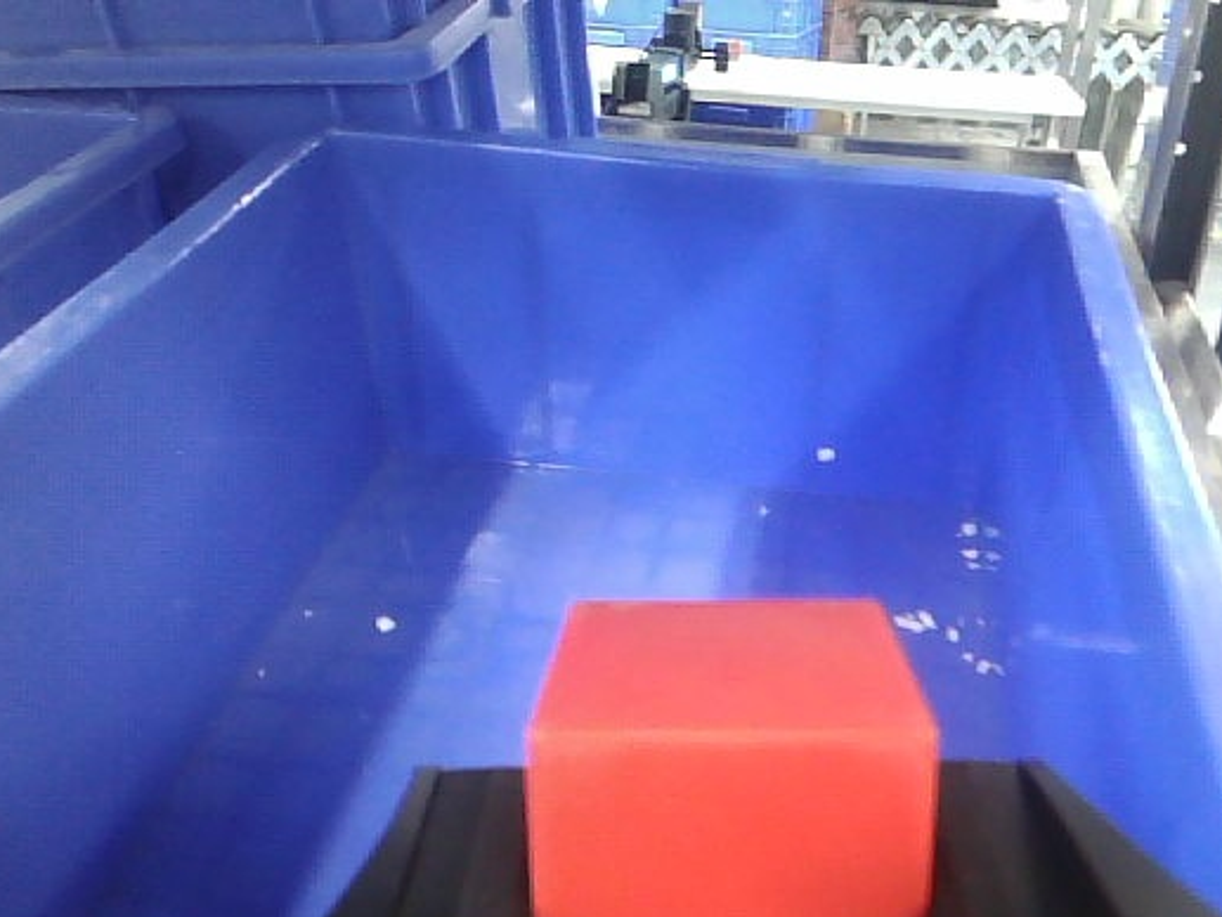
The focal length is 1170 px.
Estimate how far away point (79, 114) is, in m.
0.52
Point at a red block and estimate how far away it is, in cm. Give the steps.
Position in the image: (733, 837)
Edges: (528, 841), (934, 841)
Size in pixels = 934 - 528 = 406 px
Physical size ≈ 3.4 cm
Depth = focal length × physical size / size in pixels = 1170 × 3.4 / 406 = 9.8 cm
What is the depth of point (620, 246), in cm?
54.0
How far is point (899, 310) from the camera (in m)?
0.54
